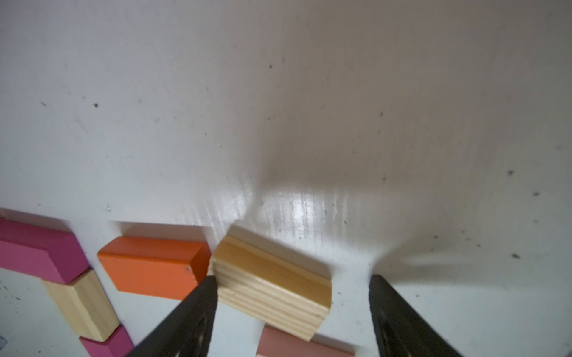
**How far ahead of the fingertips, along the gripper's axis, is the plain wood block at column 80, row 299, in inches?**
~0.9 in

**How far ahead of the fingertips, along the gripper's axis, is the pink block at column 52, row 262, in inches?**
~0.9 in

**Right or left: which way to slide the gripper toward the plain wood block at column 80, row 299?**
Left

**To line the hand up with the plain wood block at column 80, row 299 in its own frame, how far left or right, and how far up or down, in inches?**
5.7 in left, 1.8 in down

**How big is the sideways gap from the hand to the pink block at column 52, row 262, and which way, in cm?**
14.6 cm left

